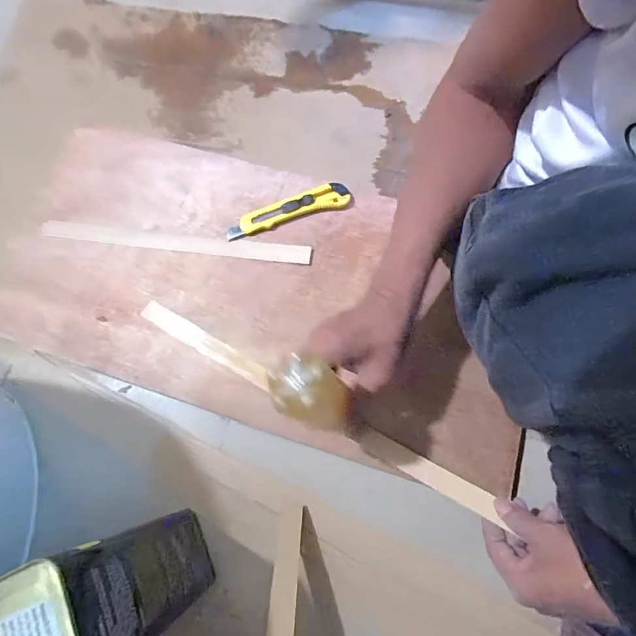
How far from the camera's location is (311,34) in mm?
659

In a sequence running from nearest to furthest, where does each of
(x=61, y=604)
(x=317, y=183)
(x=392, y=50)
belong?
1. (x=61, y=604)
2. (x=317, y=183)
3. (x=392, y=50)

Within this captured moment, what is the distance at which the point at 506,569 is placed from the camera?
354 millimetres

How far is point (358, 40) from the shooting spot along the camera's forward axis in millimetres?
653

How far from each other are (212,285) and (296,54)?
0.398 meters

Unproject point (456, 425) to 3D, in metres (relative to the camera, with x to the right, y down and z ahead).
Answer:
(0.152, 0.118, 0.469)

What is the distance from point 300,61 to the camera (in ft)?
2.143

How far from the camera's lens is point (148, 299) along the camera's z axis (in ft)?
1.755

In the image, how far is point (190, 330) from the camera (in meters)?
0.511

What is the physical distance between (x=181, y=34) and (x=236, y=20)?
0.287 ft

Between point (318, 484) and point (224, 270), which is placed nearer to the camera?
point (318, 484)

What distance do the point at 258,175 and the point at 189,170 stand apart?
0.096 metres

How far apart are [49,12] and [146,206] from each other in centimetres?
40.6

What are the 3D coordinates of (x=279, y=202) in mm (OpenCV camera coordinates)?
(-50, -148, 550)

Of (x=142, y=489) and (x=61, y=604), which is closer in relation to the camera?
(x=61, y=604)

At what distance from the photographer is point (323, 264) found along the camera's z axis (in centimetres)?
53.2

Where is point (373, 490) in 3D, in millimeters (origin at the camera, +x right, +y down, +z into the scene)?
(62, 194, 481)

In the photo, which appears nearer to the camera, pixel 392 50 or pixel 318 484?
pixel 318 484

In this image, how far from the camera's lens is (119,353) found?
1.653 feet

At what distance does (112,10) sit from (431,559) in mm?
910

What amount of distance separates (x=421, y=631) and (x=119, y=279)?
20.63 inches

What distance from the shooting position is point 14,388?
52.0 centimetres

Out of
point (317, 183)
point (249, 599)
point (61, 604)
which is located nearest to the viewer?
point (61, 604)
